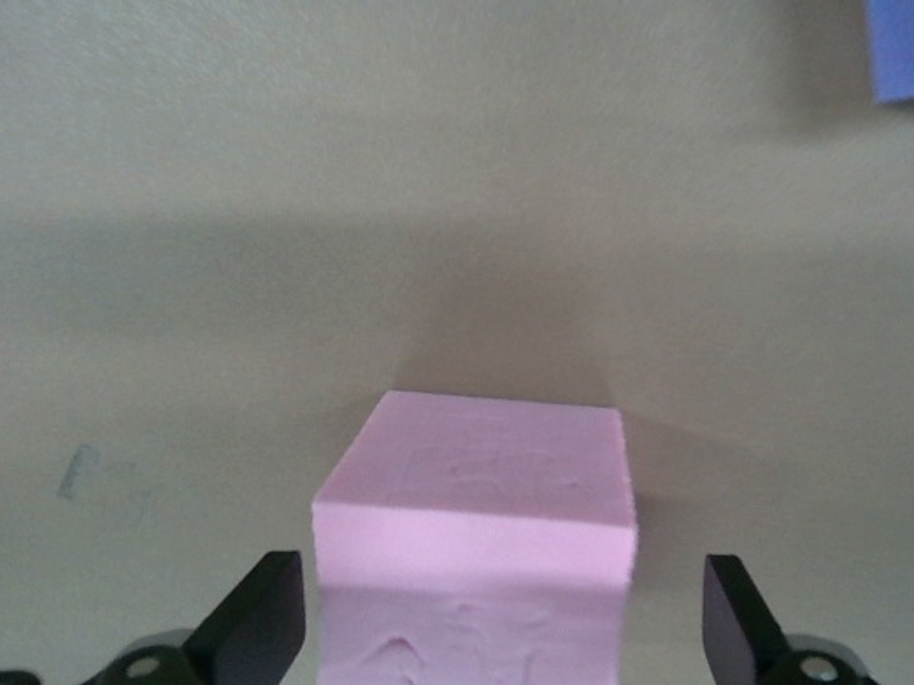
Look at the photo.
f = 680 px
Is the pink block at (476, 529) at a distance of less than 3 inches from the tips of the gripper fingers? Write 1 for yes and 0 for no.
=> 1
